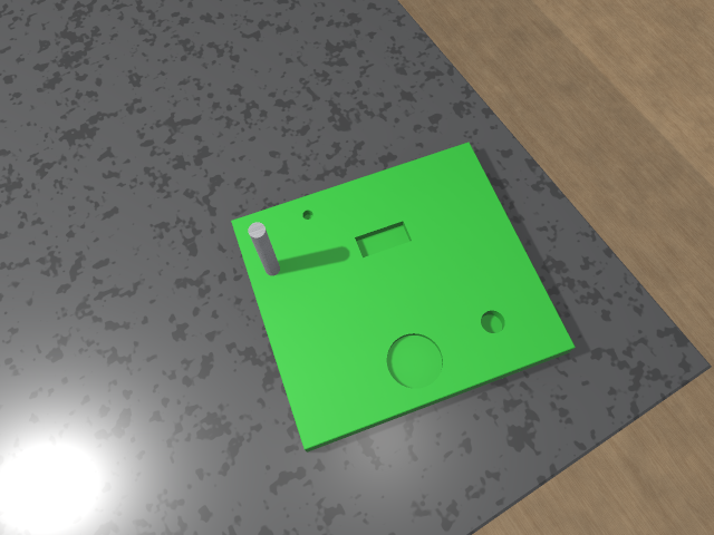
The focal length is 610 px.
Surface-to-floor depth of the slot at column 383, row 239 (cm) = 0.7 cm
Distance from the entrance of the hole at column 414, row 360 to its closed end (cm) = 0.4 cm
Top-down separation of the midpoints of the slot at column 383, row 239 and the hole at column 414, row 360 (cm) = 9.0 cm
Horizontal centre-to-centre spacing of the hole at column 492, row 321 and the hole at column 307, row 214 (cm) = 15.2 cm
